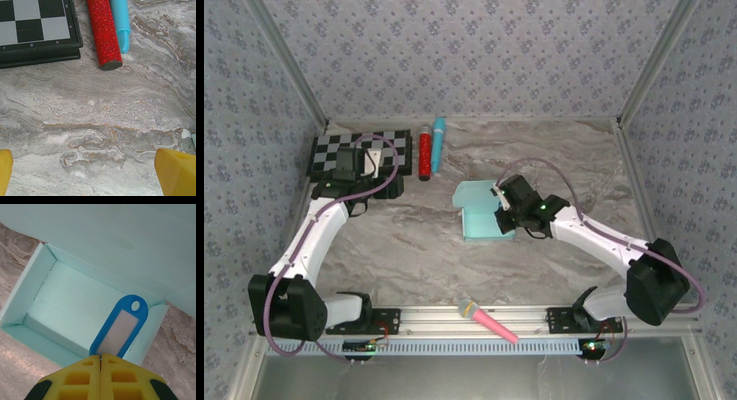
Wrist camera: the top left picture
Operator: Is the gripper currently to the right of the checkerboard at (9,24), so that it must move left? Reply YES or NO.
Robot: YES
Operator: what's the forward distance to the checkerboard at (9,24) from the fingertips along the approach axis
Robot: Counting only the direction the gripper points, the checkerboard at (9,24) is ahead of the jaw tips by 8.0 in.
